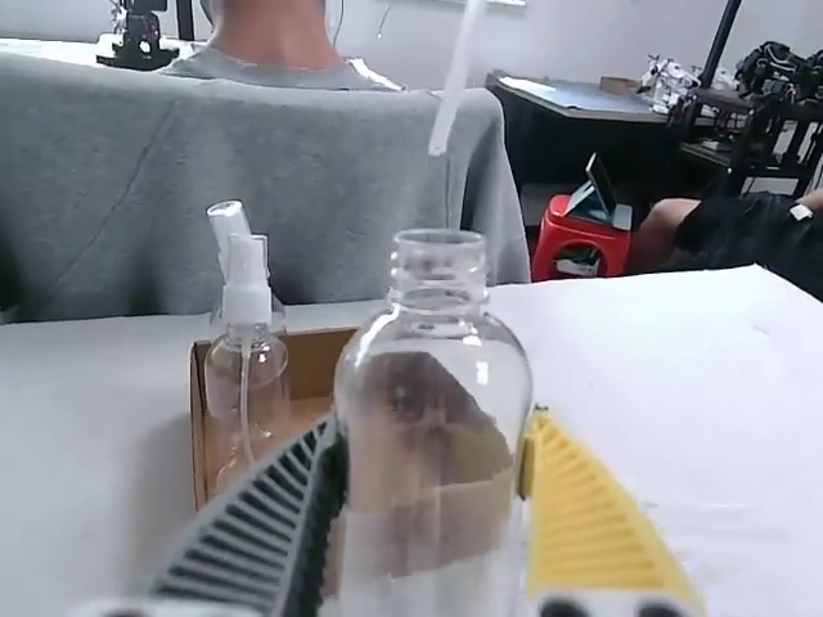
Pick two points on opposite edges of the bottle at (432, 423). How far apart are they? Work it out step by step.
Actual span: about 3.6 cm
Endpoints: (341, 423), (524, 423)
Apparent span = 524 - 341 = 183 px
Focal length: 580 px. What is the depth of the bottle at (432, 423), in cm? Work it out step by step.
Depth = focal length * actual span / apparent span = 580 * 3.6 / 183 = 11.4 cm
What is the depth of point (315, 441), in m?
0.116
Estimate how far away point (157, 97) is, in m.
0.407
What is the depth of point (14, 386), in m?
0.386
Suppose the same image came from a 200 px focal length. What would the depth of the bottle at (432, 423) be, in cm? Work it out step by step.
Depth = focal length * actual span / apparent span = 200 * 3.6 / 183 = 3.9 cm
